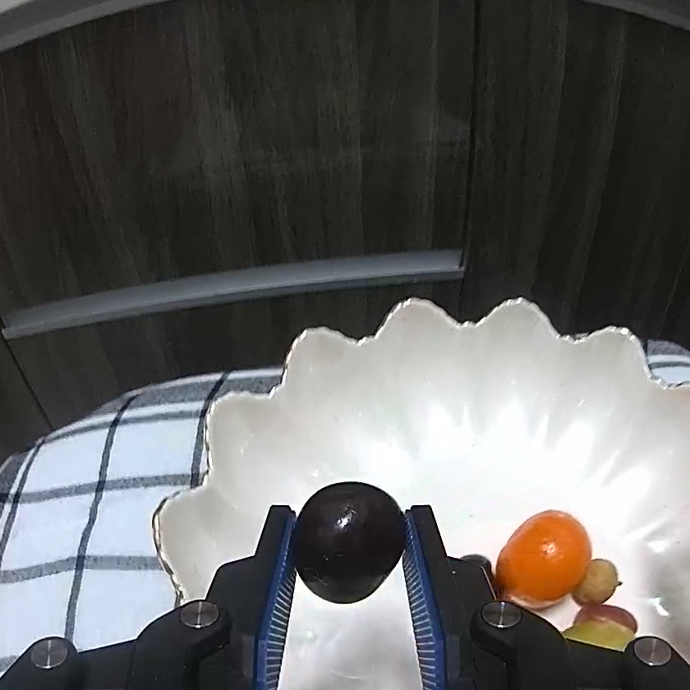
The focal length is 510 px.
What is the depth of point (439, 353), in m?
0.28
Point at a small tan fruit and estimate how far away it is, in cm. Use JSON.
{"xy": [600, 579], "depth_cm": 19.6}
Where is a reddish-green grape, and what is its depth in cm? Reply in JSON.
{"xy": [602, 627], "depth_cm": 16.3}
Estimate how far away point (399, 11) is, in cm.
36.6
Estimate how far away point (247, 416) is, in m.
0.23
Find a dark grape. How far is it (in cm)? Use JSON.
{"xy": [351, 553], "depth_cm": 10.7}
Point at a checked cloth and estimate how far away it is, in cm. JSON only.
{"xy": [52, 532], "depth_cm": 24.6}
